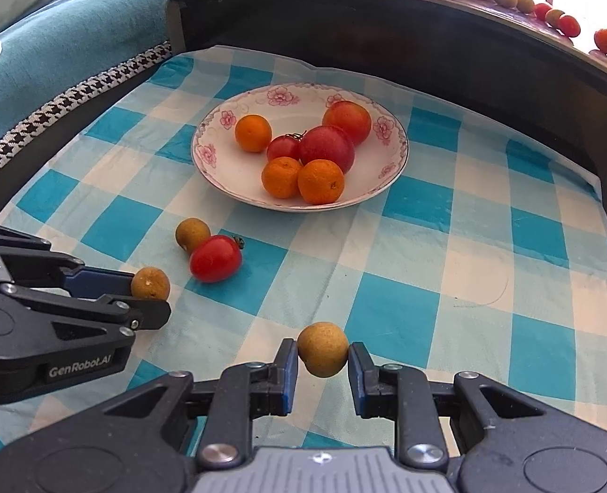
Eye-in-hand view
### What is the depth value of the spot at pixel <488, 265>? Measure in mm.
Estimated at 241 mm.

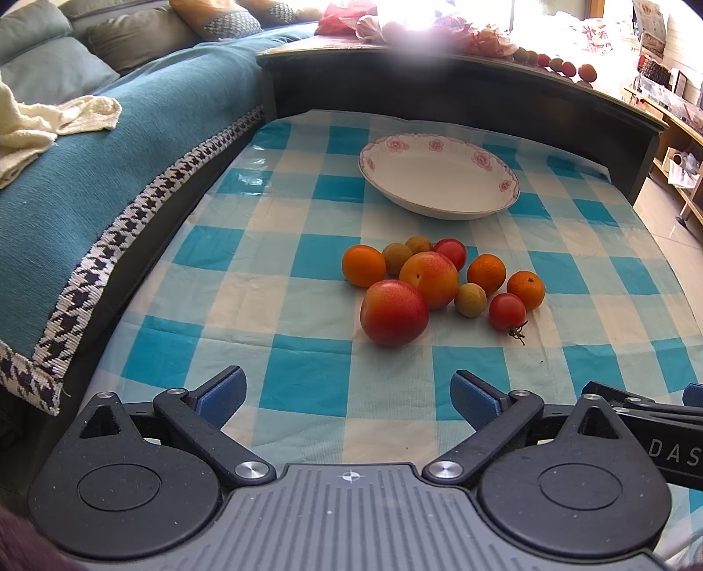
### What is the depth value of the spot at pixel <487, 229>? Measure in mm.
Estimated at 319 mm.

